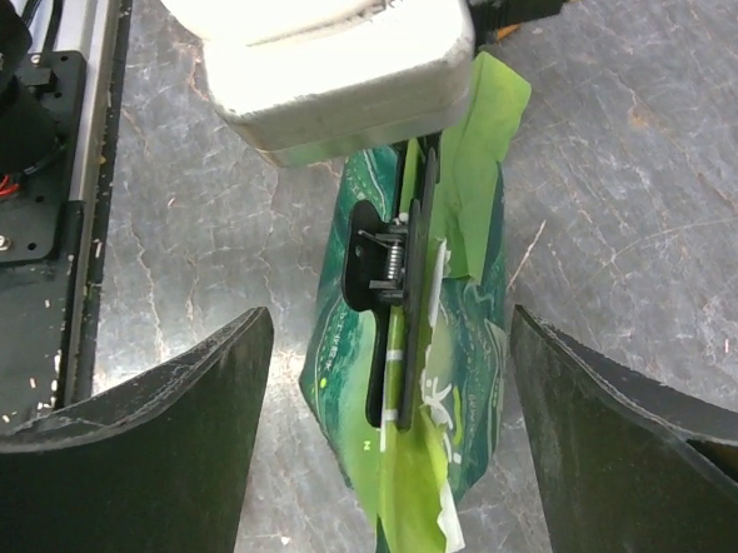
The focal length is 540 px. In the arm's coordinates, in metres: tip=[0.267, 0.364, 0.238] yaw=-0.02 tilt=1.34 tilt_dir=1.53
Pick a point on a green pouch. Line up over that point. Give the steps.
Green pouch: pixel (412, 469)
Where the gripper would land: (386, 346)
Gap right in the image ≈ 0.010 m
Gap up in the image ≈ -0.035 m
Image right, in the arm's axes = (cos(yaw), sin(yaw)) = (cos(-0.02), sin(-0.02)) = (1.000, -0.020)
Image up, in the arm's axes = (-sin(yaw), cos(yaw)) = (0.020, 1.000)
Move = gap right × image right + gap up × image up = 0.010 × (1.000, -0.020) + (-0.035) × (0.020, 1.000) = (0.009, -0.035) m
Goal = tip + move = (0.267, 0.364) + (0.009, -0.035) = (0.276, 0.329) m
Distance to move = √(0.009² + (-0.035)²) = 0.036 m
Already lined up (within 0.02 m)? 0.036 ≥ 0.02, so no
